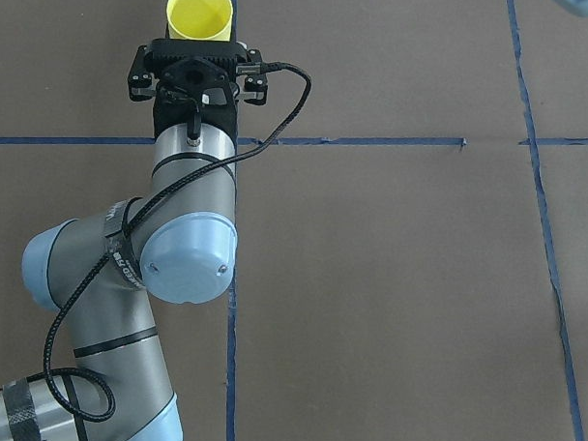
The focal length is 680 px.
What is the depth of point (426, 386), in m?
0.788
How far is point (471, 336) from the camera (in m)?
0.810
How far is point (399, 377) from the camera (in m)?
0.789
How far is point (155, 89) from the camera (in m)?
0.678
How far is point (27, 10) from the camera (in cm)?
96.9
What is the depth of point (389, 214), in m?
0.862
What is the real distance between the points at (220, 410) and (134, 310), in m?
0.246
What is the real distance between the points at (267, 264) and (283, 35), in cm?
34.1
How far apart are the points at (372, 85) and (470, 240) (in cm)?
25.0
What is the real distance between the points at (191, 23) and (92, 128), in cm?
23.8
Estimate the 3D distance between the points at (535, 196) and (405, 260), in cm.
19.3
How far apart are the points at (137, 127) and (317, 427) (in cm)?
44.5
